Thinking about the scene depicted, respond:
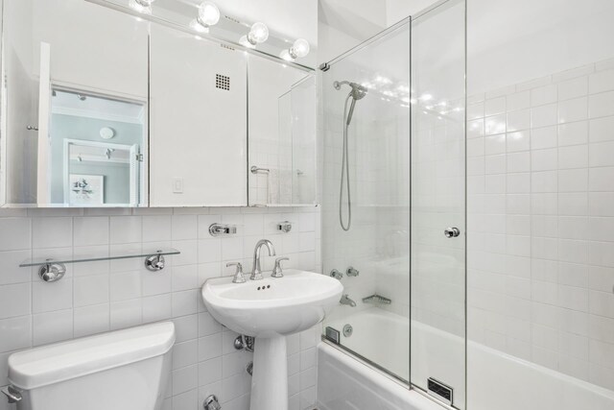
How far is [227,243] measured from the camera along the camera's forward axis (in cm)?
134

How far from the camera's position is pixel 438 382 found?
118cm

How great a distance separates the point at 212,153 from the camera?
1.29 m

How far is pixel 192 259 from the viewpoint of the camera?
1.24m

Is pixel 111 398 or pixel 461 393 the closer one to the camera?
pixel 111 398

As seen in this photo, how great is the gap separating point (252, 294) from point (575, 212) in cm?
165

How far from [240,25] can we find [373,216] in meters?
1.17

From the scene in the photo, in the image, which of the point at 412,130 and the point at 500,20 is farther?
the point at 500,20

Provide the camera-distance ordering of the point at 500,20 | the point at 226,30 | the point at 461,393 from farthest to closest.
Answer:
the point at 500,20, the point at 226,30, the point at 461,393

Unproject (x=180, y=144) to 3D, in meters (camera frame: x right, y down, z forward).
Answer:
(-0.53, -0.25, 1.21)

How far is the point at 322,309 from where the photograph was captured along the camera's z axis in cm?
111

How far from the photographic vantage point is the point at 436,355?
1222 mm

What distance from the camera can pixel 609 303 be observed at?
1357 millimetres

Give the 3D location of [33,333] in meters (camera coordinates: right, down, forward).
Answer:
(-0.90, 0.42, 0.94)

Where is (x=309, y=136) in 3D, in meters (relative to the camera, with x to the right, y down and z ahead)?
(0.01, -0.39, 1.64)

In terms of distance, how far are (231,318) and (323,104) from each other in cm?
133

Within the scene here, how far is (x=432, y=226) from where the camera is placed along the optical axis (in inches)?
49.9

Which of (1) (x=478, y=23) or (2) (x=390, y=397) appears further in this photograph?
(1) (x=478, y=23)

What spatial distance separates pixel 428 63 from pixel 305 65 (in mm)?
660

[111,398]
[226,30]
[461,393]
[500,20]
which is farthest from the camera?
[500,20]

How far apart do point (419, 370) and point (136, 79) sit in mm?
1678

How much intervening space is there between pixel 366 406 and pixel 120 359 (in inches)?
42.7

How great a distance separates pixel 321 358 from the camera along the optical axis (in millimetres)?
1615
